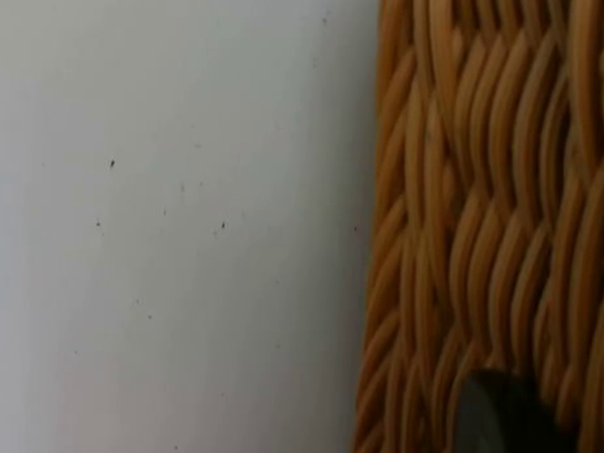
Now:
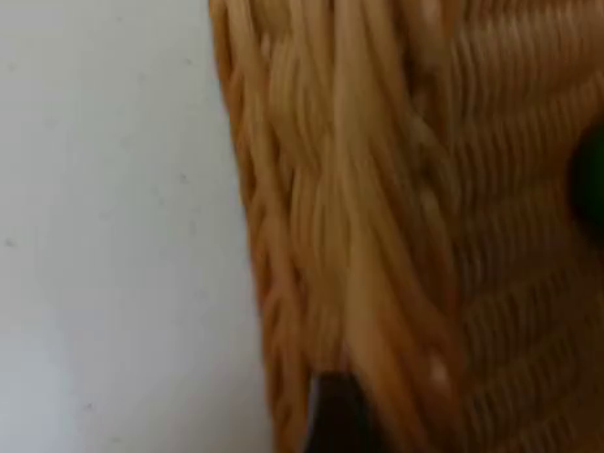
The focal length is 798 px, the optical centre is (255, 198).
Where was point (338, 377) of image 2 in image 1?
on the gripper
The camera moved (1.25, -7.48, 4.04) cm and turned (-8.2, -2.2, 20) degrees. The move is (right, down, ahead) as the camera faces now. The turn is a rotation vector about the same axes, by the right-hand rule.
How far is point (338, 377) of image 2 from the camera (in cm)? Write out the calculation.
Match in image 1: it moves with the camera, so can't triangulate
Estimated depth ≈ 11.2 cm
